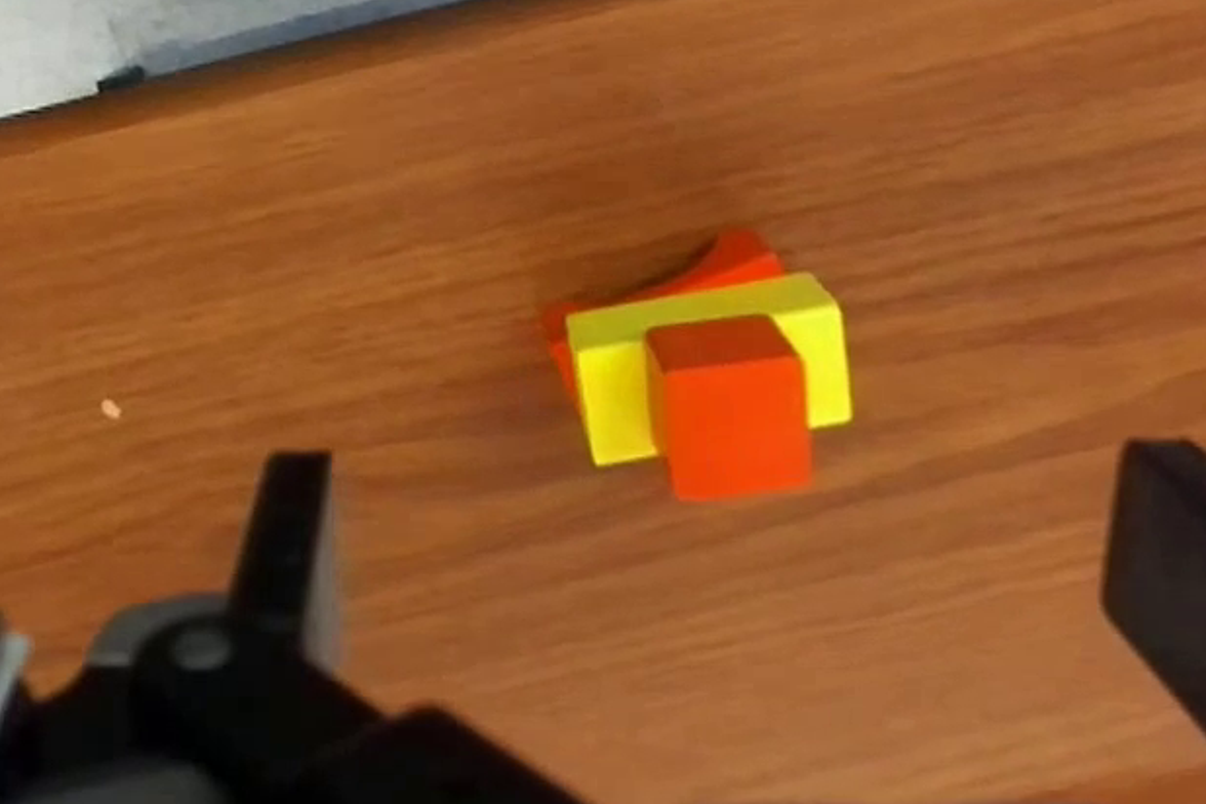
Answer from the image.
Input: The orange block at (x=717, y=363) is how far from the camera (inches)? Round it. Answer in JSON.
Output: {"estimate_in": 12}
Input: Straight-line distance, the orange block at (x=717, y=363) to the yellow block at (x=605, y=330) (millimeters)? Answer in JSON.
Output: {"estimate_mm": 40}
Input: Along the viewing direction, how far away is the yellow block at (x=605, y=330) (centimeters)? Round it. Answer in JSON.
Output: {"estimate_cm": 34}
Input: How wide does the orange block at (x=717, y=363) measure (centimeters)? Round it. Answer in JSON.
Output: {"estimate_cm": 3}
